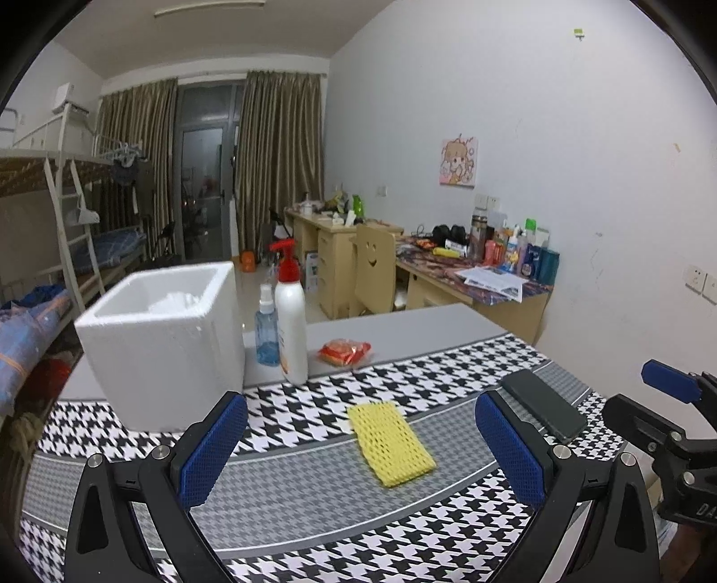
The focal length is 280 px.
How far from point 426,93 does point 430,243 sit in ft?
3.86

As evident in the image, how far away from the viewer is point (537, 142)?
89.2 centimetres

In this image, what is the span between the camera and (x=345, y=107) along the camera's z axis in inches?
100.96

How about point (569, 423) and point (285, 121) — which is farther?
point (285, 121)

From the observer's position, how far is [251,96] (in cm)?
258.7

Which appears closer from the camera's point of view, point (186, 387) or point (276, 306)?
point (186, 387)

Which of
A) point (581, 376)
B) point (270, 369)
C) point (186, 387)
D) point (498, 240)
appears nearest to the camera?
point (186, 387)

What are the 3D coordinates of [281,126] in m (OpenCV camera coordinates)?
(-1.044, -2.462, 2.948)

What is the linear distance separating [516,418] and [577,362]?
122.5 centimetres

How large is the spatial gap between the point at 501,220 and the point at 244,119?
11.092ft

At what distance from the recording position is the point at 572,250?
88.8 cm

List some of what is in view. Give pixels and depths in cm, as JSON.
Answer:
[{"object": "red-pump white bottle", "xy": [291, 328], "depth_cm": 34.2}, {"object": "small blue spray bottle", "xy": [265, 332], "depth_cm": 39.8}]

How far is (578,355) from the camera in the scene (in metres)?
0.90

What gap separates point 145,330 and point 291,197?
12.084ft

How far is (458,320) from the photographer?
0.61m

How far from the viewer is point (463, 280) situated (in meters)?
0.88

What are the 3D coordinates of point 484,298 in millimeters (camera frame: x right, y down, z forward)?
(365, -41, 759)

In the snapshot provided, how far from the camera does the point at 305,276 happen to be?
8.605 ft
